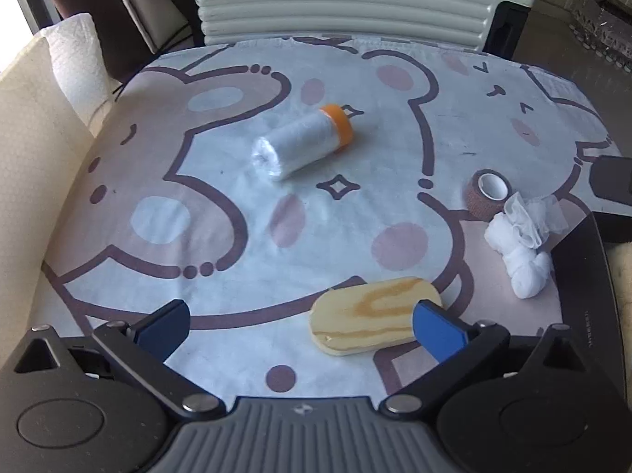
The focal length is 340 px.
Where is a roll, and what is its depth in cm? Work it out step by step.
Pixel: (298, 150)
Edges: (292, 122), (313, 162)
Span in the image = sqrt((313 - 292)^2 + (162 - 122)^2) = 45 px
True span ≈ 4.0 cm
Depth = focal length * true span / span in the image = 340 * 4.0 / 45 = 30.2 cm
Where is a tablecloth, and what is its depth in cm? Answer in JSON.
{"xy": [219, 237], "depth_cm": 28.1}
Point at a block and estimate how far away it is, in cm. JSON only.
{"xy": [372, 320], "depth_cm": 21.8}
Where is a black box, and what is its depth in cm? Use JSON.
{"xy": [584, 292], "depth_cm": 20.1}
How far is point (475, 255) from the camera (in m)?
0.262
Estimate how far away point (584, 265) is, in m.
0.206
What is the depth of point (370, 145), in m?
0.327
